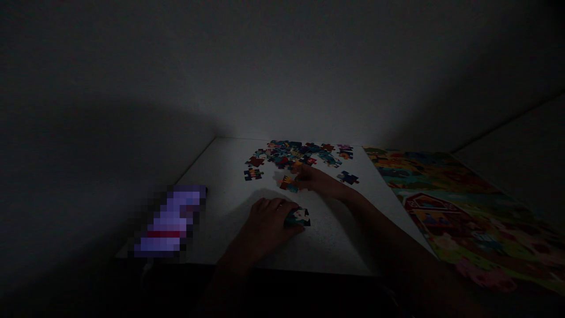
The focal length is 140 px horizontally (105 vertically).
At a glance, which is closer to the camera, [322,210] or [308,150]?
[322,210]

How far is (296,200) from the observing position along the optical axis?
0.333 meters

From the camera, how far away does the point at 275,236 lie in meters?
0.232

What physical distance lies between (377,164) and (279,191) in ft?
1.140

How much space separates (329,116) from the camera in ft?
1.762

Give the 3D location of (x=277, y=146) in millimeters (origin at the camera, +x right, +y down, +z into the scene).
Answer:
(-8, -63, 499)

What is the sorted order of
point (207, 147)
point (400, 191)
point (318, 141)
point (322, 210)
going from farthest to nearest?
point (318, 141)
point (207, 147)
point (400, 191)
point (322, 210)

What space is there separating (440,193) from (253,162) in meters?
0.539

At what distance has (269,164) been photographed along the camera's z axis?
1.404 ft

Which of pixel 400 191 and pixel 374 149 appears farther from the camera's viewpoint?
pixel 374 149

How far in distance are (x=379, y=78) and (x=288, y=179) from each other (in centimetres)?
64.2

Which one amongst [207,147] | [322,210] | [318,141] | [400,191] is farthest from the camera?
[318,141]

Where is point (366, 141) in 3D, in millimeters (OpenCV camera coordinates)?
(335, -91, 537)

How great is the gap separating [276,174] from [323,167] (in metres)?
0.150

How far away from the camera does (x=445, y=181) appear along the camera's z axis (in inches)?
16.30

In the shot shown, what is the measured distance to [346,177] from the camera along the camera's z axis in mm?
400

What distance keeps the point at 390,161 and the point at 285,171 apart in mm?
365

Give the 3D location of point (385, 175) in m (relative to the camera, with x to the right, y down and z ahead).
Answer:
(0.316, 0.065, 0.414)

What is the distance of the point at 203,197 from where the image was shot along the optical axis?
1.110ft

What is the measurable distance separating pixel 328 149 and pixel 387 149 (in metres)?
0.236

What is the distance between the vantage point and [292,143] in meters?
0.517

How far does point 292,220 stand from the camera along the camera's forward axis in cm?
28.5

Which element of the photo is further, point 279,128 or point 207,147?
point 279,128
